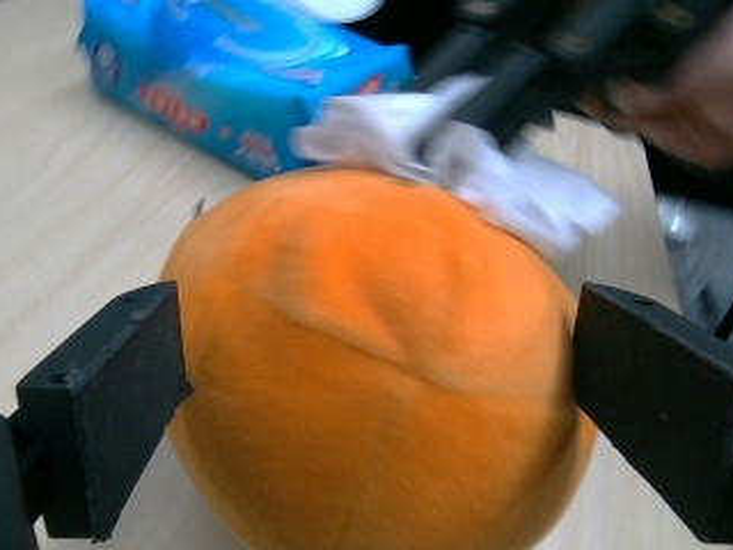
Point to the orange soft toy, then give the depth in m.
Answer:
[367, 356], 0.084 m

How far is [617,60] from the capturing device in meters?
0.130

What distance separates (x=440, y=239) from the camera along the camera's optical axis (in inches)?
4.29

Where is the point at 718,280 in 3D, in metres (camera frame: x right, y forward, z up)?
(0.934, 1.384, -0.016)

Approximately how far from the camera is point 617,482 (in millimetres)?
194

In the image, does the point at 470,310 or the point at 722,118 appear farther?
the point at 722,118

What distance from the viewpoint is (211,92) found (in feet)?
0.887

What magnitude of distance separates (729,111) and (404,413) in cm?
18.8

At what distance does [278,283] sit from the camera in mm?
91

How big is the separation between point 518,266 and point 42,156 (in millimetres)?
292

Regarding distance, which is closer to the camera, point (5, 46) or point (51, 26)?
point (5, 46)

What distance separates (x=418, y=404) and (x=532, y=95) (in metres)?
0.086

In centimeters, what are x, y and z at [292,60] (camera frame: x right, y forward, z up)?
(-4.4, 28.6, 12.4)

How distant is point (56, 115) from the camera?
313 millimetres

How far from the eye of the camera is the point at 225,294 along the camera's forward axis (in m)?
0.095

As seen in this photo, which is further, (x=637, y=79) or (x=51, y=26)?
(x=51, y=26)

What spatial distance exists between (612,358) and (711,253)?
65.44 inches

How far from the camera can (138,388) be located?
7.3 cm
